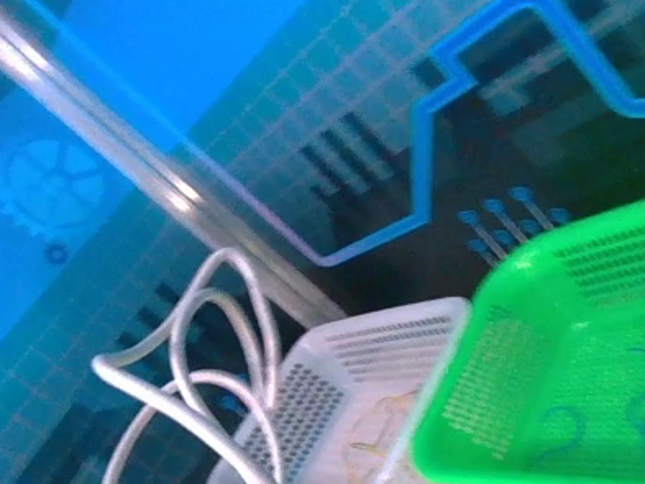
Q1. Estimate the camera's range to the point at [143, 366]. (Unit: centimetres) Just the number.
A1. 81.9

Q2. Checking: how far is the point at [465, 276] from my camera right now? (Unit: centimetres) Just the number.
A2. 78.2

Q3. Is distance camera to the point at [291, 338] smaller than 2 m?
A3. Yes.

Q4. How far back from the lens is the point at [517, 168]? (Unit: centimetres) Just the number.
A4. 63.1

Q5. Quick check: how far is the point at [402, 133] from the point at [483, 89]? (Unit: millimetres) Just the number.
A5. 106

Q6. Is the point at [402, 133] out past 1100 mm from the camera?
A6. No.

